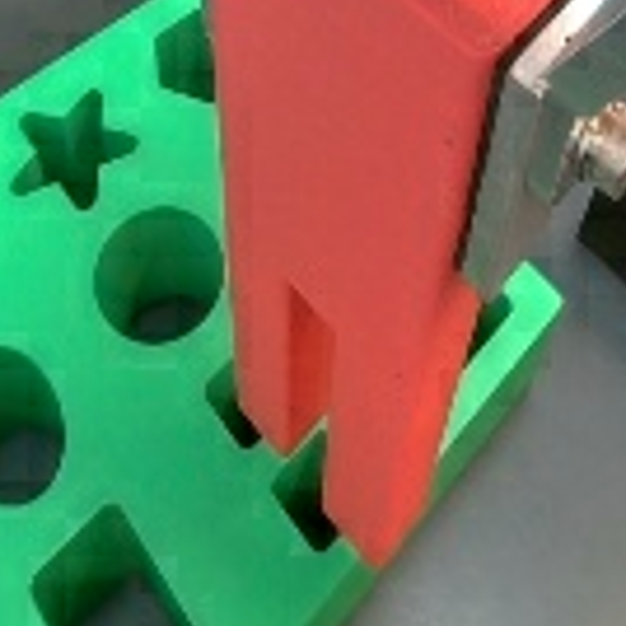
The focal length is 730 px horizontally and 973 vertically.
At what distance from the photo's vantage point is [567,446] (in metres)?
0.326

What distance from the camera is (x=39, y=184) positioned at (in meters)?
0.331

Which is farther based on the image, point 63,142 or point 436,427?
point 63,142

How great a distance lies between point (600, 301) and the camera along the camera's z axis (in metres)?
0.361

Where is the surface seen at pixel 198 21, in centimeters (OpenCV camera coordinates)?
(-6.0, -11.6, 38.0)

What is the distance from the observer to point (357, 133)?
0.130 metres

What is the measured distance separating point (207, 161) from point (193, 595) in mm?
146

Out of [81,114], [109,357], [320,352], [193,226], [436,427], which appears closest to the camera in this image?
[436,427]

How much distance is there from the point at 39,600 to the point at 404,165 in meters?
0.190

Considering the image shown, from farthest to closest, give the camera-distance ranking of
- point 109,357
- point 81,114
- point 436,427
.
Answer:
point 81,114 → point 109,357 → point 436,427

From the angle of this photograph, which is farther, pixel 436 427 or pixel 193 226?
pixel 193 226

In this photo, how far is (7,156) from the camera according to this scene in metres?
0.319

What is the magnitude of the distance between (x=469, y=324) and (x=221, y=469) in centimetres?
12.6

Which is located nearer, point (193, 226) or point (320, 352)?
point (320, 352)

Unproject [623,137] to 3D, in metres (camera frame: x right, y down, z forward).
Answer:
(0.045, -0.019, 0.105)

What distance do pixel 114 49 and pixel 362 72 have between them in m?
0.264

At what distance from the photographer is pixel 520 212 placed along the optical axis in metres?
0.120

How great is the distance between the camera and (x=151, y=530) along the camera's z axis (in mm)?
251

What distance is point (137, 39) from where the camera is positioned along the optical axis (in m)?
0.359

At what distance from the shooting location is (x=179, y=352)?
11.04 inches

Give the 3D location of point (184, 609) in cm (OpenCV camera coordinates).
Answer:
(-4.2, 7.2, 24.0)

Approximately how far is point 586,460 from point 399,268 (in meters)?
0.218

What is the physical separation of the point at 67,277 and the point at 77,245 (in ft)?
0.041
